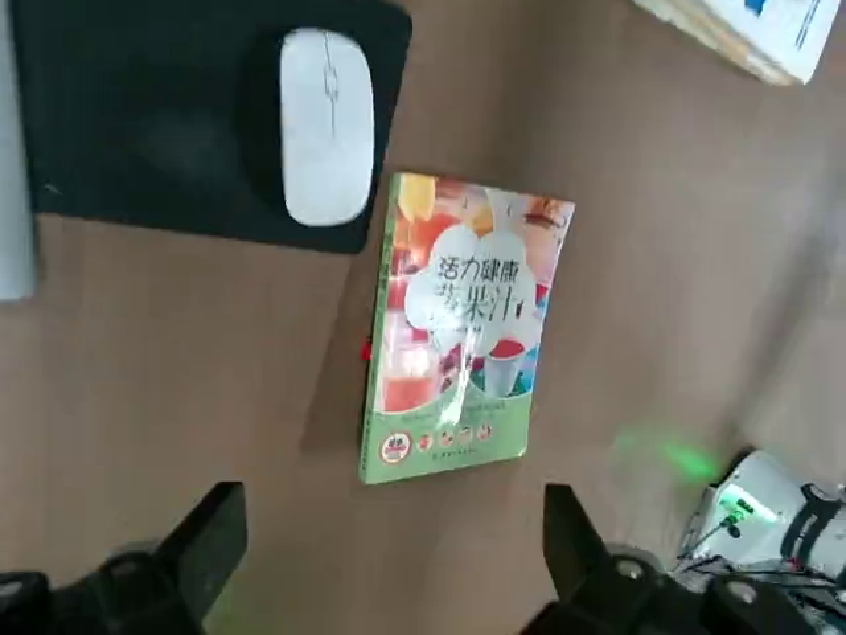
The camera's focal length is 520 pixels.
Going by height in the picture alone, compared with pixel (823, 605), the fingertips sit higher.
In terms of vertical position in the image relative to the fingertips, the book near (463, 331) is further up.
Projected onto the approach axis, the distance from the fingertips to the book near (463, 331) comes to 27.5 centimetres.
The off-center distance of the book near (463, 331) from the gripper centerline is 3.5 centimetres right.
